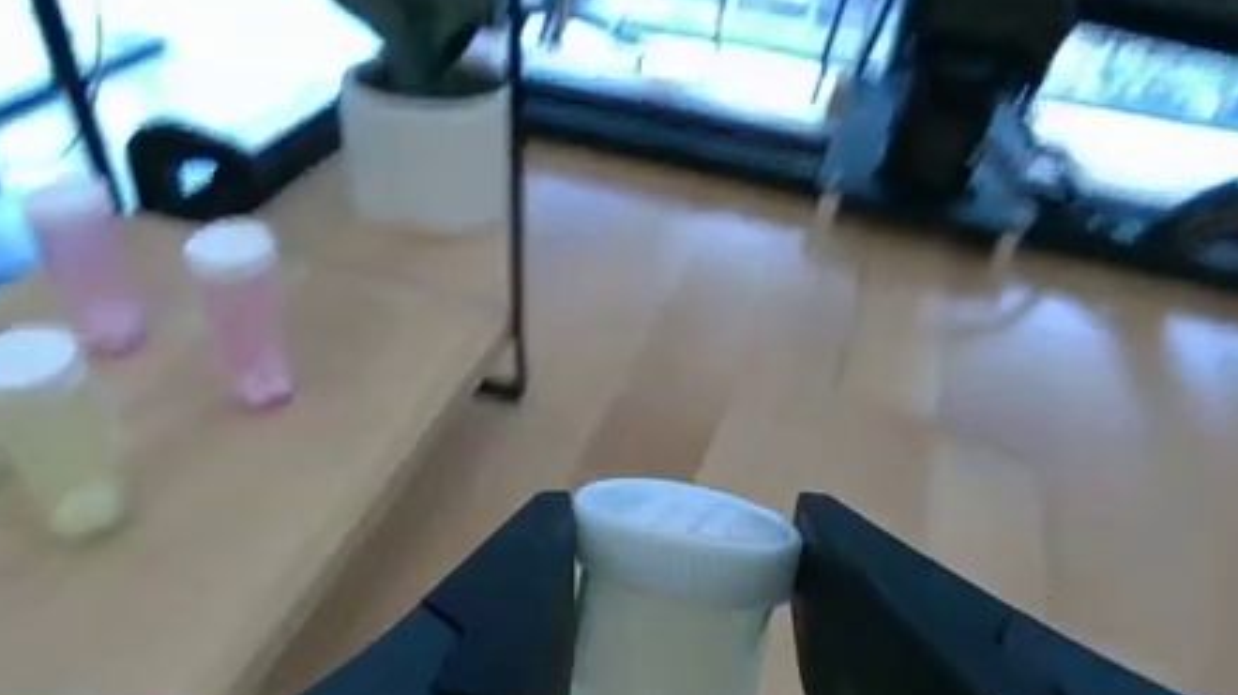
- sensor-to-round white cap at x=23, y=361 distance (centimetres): 24
